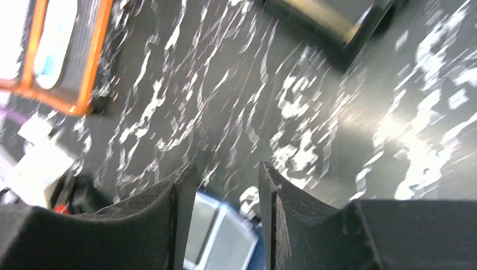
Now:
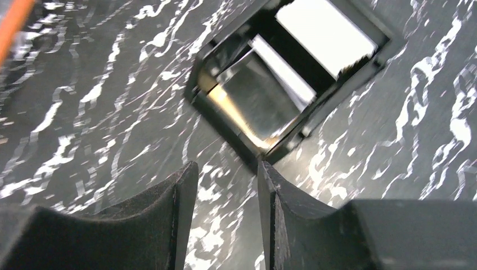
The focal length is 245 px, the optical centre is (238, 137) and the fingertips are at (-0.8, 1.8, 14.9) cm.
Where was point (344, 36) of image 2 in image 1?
out of view
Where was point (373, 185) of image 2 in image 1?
out of view
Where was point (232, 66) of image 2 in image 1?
out of view
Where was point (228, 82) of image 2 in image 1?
out of view
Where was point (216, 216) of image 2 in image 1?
[305, 131]
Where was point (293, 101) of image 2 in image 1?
out of view
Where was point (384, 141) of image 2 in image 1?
out of view
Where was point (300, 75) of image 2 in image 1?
out of view
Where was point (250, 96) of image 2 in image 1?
out of view
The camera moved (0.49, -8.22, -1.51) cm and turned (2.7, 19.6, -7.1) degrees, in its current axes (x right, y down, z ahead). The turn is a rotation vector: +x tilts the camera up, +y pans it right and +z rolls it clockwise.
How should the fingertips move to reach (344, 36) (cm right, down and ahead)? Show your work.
Same point in image 1: out of view, so can't triangulate
Depth by eye: about 23.3 cm
Right of the camera: about 10.1 cm
Down from the camera: about -9.8 cm
From the fingertips = (right, down, depth) - fingertips = (10.1, -9.8, 23.3) - (-0.8, 1.8, 14.9) = (10.9, -11.6, 8.4) cm
Is that point where the fingertips would close? no
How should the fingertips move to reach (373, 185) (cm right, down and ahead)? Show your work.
Same point in image 1: out of view, so can't triangulate
Depth by eye: about 27.4 cm
Right of the camera = (x - centre x) * depth / focal length = (373 - 238) * 27.4 / 245 = 15.1 cm
Down from the camera = (y - centre y) * depth / focal length = (185 - 137) * 27.4 / 245 = 5.4 cm
From the fingertips = (right, down, depth) - fingertips = (15.1, 5.4, 27.4) - (-0.8, 1.8, 14.9) = (15.9, 3.6, 12.5) cm
Is that point where the fingertips would close? no
